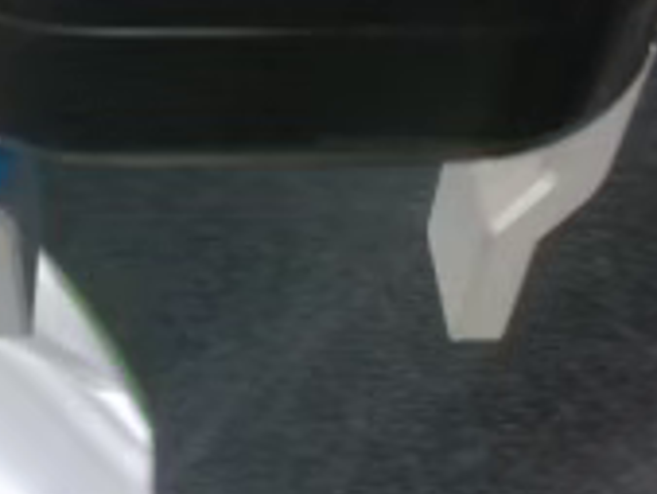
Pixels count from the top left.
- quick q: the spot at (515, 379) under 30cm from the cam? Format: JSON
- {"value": false}
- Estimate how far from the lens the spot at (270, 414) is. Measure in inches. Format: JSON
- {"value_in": 25.2}
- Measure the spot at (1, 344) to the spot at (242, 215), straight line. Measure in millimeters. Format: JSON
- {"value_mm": 210}
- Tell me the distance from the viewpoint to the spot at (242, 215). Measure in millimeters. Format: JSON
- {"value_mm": 799}
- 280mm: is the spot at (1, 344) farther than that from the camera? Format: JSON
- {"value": true}
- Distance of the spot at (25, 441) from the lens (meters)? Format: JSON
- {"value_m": 0.549}
